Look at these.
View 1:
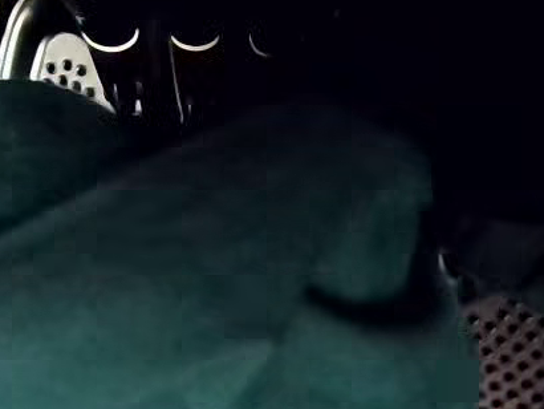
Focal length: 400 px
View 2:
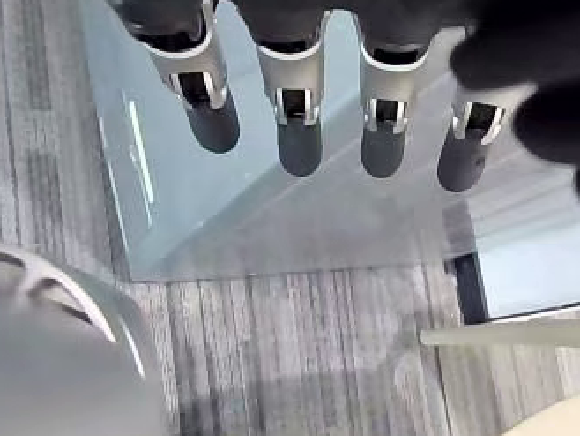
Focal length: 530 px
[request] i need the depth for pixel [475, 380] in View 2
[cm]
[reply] roughly 80.3 centimetres
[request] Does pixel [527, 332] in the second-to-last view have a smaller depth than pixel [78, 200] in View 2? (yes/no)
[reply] yes
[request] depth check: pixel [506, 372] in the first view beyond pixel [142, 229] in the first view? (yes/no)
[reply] yes
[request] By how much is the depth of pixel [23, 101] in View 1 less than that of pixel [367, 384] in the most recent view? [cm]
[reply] 67.4 centimetres
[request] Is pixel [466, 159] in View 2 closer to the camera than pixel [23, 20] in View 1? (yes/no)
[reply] yes
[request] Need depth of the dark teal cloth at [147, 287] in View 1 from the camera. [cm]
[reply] roughly 5.2 centimetres
